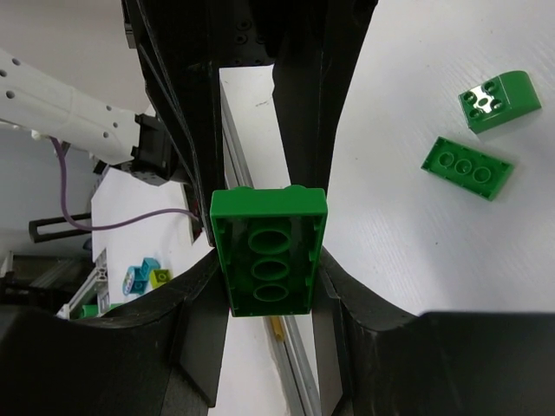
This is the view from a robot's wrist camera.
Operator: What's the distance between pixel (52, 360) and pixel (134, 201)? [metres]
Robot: About 0.809 m.
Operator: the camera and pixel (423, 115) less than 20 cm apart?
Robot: no
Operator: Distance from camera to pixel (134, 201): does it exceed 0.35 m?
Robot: yes
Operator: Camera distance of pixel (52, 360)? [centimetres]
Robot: Depth: 3.8 cm.
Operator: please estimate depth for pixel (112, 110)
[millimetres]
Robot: That's 418 mm.
